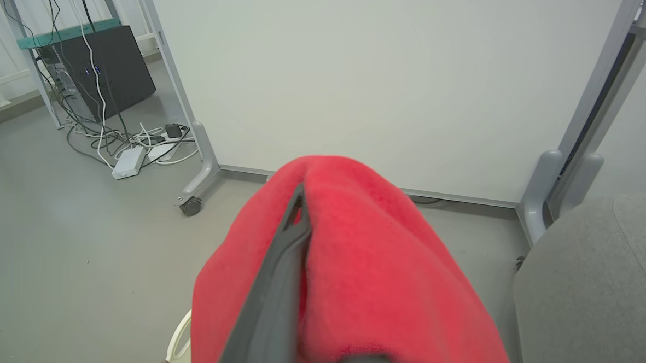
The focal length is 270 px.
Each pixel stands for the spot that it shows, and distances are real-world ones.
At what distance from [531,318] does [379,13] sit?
0.58 metres

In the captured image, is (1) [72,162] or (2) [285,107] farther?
(1) [72,162]

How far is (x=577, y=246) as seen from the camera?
0.33m

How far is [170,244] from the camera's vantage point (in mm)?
769

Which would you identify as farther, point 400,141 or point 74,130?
point 74,130

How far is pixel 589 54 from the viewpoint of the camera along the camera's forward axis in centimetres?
45.2

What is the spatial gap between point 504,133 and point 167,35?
0.87m

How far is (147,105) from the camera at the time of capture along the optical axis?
1795mm

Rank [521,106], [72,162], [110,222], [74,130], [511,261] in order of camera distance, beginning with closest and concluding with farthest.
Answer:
[521,106] < [511,261] < [110,222] < [72,162] < [74,130]

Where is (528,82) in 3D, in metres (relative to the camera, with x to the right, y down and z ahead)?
(0.401, -0.194, 0.511)

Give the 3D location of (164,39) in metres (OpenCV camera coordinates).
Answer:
(-0.426, -0.384, 0.695)

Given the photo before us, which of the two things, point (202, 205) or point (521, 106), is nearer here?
point (521, 106)

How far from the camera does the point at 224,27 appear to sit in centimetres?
62.9

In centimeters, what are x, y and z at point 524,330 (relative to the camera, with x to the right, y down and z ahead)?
(30.0, 22.2, 38.9)

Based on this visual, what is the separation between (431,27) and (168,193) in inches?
37.80

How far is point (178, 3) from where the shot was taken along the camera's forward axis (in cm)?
62.4

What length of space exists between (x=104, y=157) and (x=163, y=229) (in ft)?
2.35

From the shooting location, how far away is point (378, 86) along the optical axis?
60.6 centimetres

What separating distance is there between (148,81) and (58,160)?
93.1cm

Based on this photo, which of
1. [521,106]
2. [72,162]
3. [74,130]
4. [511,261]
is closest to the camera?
[521,106]

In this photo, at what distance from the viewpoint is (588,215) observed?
1.122 feet

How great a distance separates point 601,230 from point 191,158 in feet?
4.06

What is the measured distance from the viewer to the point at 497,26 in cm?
47.2
